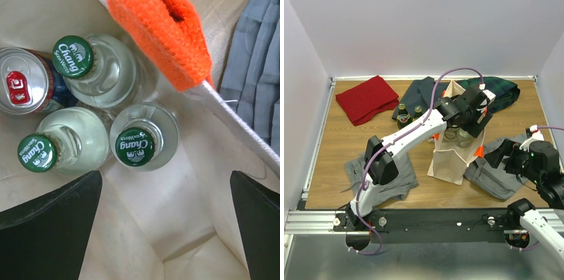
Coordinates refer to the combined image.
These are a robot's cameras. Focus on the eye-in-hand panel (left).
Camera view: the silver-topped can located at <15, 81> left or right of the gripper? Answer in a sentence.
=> Compared with the jaws, the silver-topped can located at <15, 81> is off to the left.
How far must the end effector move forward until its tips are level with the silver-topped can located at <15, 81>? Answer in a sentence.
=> Moving straight along its axis, the tool tip reaches the level of the silver-topped can located at <15, 81> after 7.9 cm.
